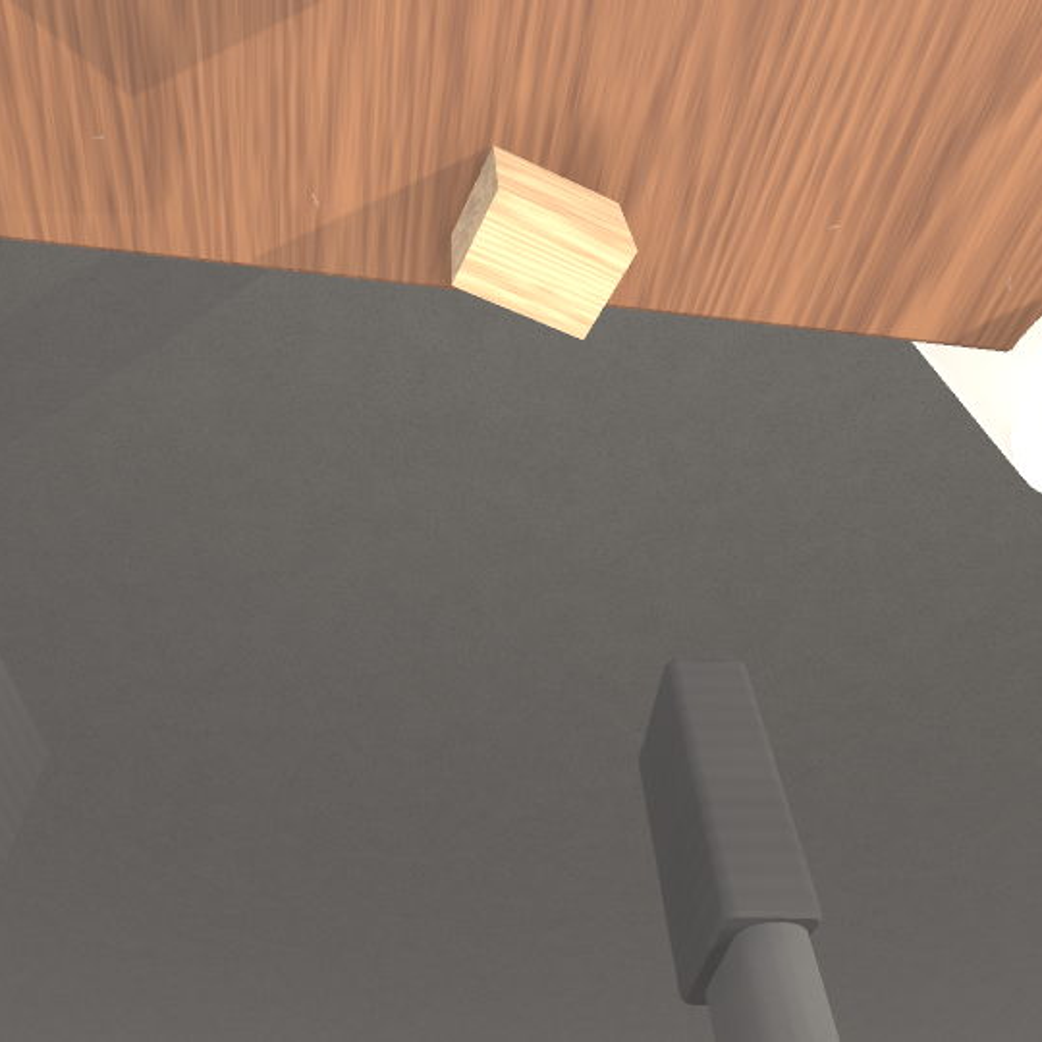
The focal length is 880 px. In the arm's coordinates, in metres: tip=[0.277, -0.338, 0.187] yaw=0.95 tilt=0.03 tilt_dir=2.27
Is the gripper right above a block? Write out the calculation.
Block: at (539, 244)
Where the gripper would land: (394, 220)
Error right in the image ~ 0.041 m
Error up in the image ~ 0.008 m (as if seen from straight overhead; perspective puts the point's pixel below the landing spot)
Image right, in the arm's axes = (cos(yaw), sin(yaw)) = (cos(0.95), sin(0.95)) = (0.582, 0.813)
Image up, in the arm's axes = (-sin(yaw), cos(yaw)) = (-0.813, 0.582)
Move = error right * image right + error up * image up = 0.041 * (0.582, 0.813) + 0.008 * (-0.813, 0.582) = (0.017, 0.038) m
New position = tip + move = (0.277, -0.338) + (0.017, 0.038) = (0.294, -0.300) m
Length of the move = sqrt(0.017**2 + 0.038**2) = 0.042 m
Lined up (within 0.02 m)? 0.042 >= 0.02, so no
